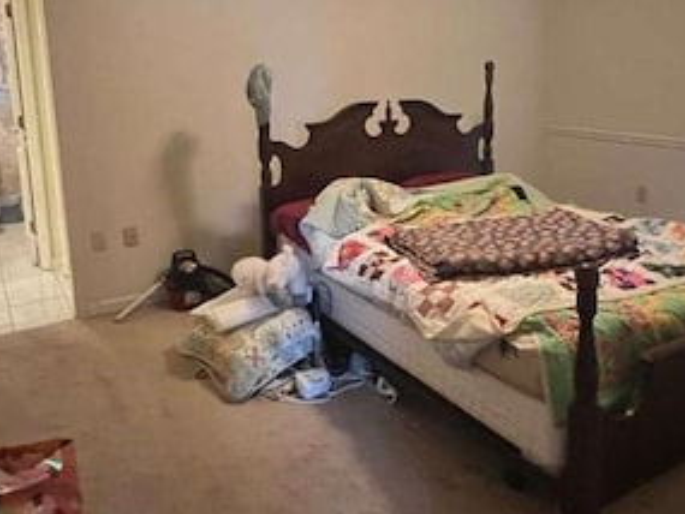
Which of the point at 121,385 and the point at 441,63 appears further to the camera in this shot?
the point at 441,63

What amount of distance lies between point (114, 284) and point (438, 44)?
2.63 m

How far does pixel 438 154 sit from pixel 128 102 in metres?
1.83

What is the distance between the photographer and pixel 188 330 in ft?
11.5

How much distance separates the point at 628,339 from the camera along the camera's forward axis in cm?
186

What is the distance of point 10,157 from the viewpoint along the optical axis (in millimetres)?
5730

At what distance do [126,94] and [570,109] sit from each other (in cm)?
323

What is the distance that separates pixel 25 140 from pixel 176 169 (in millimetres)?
1199

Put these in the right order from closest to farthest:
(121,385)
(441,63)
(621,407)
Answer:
(621,407) < (121,385) < (441,63)

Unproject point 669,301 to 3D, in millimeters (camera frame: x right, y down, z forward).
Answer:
(1069, 137, 2031)

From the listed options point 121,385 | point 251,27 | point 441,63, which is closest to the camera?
point 121,385

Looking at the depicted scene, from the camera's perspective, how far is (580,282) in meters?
1.59

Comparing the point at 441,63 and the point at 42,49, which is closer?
the point at 42,49

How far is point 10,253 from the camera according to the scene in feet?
16.3

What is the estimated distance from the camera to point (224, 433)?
256cm

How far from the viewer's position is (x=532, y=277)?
2.31 meters

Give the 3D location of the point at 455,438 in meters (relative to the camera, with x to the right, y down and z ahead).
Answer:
(0.43, 0.66, 2.45)

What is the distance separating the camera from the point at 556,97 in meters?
4.86

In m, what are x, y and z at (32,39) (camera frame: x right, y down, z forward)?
(-1.76, -1.26, 3.65)

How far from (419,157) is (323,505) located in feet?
7.46

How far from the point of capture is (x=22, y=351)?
330 centimetres

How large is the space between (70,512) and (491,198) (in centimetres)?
234
